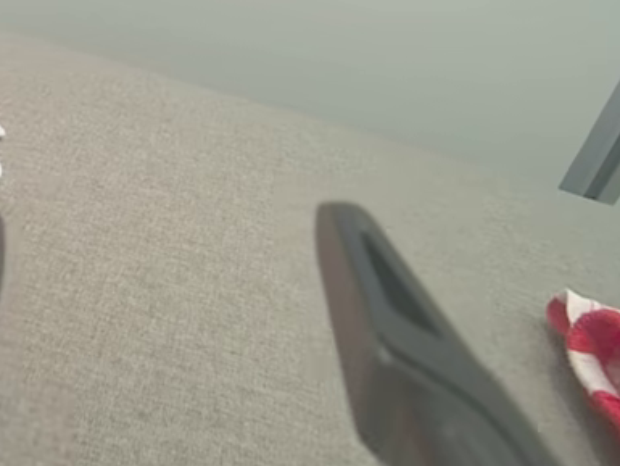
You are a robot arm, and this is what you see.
Next: pixel x=617, y=350 or pixel x=498, y=13, which is closer to the camera? Answer in a sentence.
=> Pixel x=617, y=350 is the nearer one.
What's the distance between pixel x=405, y=157 and pixel x=232, y=305? Tell me briefly.
=> Roughly 223 mm.
the depth at pixel x=250, y=113? Tell me briefly.
=> 485 mm or so.
From the camera, how far is pixel x=453, y=228? Tell me briefly.
=> Around 429 mm.
what depth is pixel x=405, y=157 at
Tell me briefly.
=> Close to 503 mm.
closest to cam between pixel x=232, y=305 and pixel x=137, y=149? Answer in a sentence.
=> The closer one is pixel x=232, y=305.
How long would a straight line from pixel x=250, y=113 to pixel x=453, y=228 be? Tell me briefly.
=> Best guess: 142 mm.
